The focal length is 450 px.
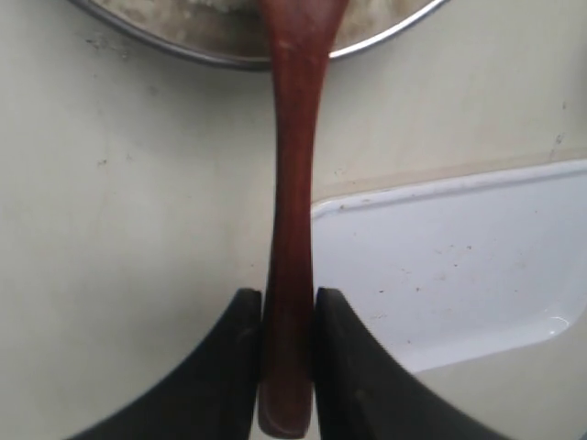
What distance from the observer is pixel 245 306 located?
4.03 inches

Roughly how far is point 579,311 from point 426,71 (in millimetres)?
286

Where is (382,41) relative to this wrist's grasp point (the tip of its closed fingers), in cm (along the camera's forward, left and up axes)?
(0.2, -2.5, 7.5)

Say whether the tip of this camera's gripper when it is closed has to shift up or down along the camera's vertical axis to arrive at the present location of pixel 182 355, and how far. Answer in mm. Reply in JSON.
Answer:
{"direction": "down", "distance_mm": 67}

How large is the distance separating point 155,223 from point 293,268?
0.138 metres

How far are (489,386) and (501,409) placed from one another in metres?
0.072

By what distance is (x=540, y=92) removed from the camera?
23.3cm

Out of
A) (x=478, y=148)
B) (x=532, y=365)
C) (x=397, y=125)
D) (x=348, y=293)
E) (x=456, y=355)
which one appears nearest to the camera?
(x=397, y=125)

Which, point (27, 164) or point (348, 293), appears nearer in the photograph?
point (27, 164)

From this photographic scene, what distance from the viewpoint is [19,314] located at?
235 mm

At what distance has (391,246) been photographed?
27.4 centimetres

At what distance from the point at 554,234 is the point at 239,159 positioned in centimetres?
23.0

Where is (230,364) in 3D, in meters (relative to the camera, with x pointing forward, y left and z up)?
(0.080, 0.011, -0.029)

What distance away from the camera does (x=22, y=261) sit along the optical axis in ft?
0.706

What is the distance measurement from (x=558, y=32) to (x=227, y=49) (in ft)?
0.576

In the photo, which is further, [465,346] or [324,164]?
[465,346]

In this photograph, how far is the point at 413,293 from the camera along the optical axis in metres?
0.311

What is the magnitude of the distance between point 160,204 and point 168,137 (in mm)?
36

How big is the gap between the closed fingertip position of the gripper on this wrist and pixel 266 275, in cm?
14.7

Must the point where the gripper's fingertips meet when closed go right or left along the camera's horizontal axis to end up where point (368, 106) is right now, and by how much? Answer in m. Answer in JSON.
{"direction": "right", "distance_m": 0.036}

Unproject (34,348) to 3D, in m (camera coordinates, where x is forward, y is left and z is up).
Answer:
(0.253, 0.143, -0.082)

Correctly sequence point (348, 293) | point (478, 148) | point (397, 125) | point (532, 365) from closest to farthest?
point (397, 125) → point (478, 148) → point (348, 293) → point (532, 365)

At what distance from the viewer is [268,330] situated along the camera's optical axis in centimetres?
10.4

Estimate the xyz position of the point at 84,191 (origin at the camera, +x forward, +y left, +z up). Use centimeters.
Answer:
(20.1, 9.2, 0.5)

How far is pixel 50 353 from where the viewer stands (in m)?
0.259

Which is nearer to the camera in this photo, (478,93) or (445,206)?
(478,93)

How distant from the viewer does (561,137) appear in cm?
25.8
